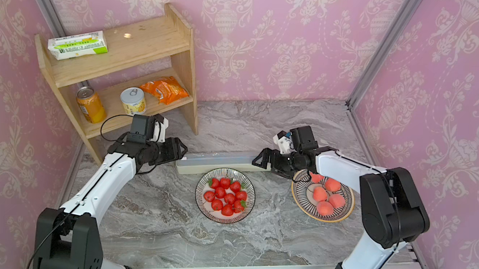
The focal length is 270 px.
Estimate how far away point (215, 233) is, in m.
0.865
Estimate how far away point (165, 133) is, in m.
0.797
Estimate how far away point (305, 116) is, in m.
1.185
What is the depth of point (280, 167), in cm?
85.6
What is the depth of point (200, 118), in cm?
118.1
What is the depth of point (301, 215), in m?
0.899
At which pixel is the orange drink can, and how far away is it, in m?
(90, 103), 0.798 m
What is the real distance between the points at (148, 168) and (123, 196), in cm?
13.7
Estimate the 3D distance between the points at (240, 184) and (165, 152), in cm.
32.3
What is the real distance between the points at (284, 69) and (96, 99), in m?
0.738
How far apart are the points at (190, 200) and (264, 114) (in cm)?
50.9
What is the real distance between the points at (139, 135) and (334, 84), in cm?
92.3
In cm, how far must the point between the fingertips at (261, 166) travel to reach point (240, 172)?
8.0
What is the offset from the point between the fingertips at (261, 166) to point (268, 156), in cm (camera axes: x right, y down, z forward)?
0.5, -4.5, -8.6
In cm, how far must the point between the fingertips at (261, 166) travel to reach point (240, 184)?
9.7
